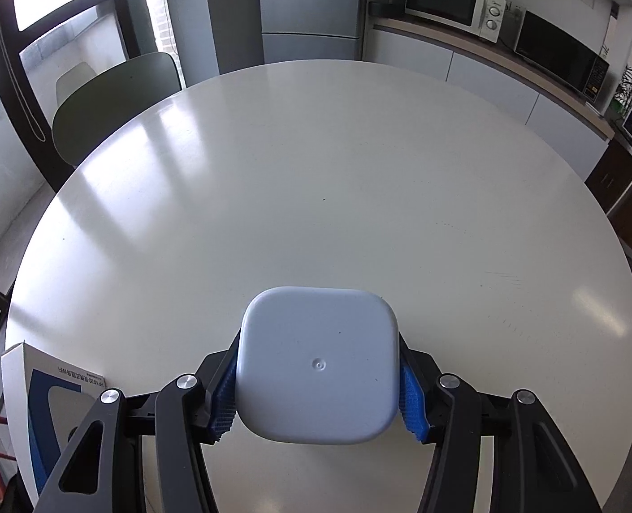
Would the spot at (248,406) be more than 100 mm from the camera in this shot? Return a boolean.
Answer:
false
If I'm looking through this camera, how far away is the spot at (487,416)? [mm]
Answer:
61 mm or so.
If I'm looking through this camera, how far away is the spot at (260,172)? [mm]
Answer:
Looks like 242 mm.
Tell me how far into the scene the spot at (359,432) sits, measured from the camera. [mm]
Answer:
76 mm from the camera.
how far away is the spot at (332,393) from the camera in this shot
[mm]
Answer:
The camera is 82 mm from the spot at (332,393).
